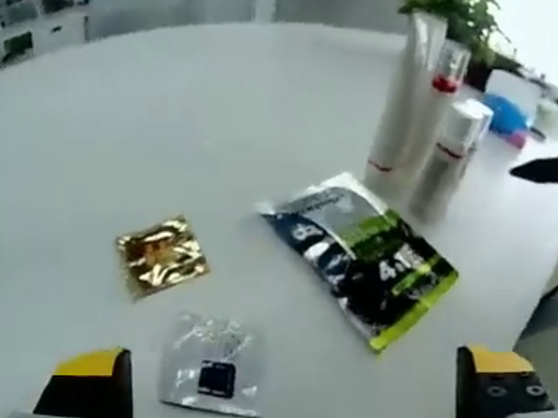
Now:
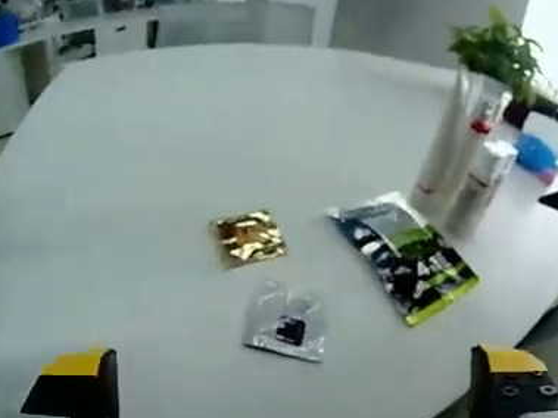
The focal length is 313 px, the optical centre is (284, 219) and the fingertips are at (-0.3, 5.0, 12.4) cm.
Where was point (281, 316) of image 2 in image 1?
[203, 361]
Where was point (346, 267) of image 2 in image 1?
[287, 279]
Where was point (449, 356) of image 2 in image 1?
[429, 385]
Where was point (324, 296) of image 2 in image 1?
[260, 323]
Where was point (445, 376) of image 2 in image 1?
[425, 411]
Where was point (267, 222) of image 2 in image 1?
[183, 232]
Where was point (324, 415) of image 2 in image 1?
out of view
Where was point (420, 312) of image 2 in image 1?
[387, 331]
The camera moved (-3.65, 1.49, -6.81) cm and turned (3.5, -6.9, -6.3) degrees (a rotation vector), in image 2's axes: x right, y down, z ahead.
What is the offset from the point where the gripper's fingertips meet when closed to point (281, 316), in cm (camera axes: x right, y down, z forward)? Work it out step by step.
In image 1: (203, 361)
Lens distortion: too large to triangulate
Estimated depth ≈ 24.5 cm
Right of the camera ≈ -0.2 cm
Down from the camera ≈ 7.9 cm
Offset = (right, down, depth) - fingertips = (-0.2, 7.9, 24.5) - (-0.3, 5.0, 12.4) = (0.1, 2.9, 12.1) cm
Would the fingertips close on that exact spot? no
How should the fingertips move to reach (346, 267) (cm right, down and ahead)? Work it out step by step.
In image 1: (287, 279)
Lens distortion: small
Corrected for the turn = (287, 279) rotated by (-3.5, 6.9, 6.3) degrees = (317, 302)
Disparity in y = 302 - 267 = 35 px
Pixels from centre = 302 - 219 = 83 px
Depth = (focal length · move down - pixels from centre · move ahead) / disparity = (313 · 1.49 - 83 · (-6.81)) / 35 = (466.37 - (-565.23)) / 35 = 1031.6 / 35 = 29.5 cm
Right of the camera ≈ 6.0 cm
Down from the camera ≈ 4.6 cm
Offset = (right, down, depth) - fingertips = (6.0, 4.6, 29.5) - (-0.3, 5.0, 12.4) = (6.3, -0.4, 17.1) cm
Would the fingertips close on that exact spot? no
